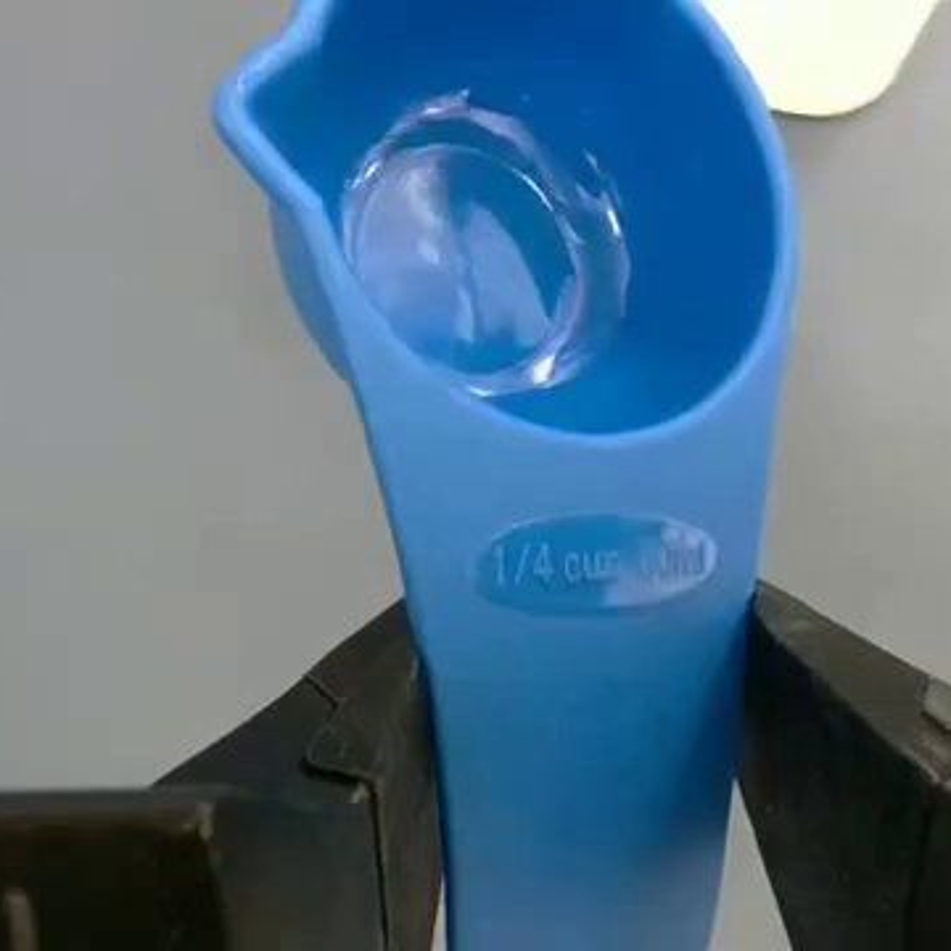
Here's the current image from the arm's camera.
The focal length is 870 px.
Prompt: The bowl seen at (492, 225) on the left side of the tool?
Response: Yes

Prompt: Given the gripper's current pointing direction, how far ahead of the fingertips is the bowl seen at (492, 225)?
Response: It's 0.017 m.

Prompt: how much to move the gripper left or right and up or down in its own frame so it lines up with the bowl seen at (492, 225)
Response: It's 0.016 m to the left and 0.047 m up in the gripper's frame.

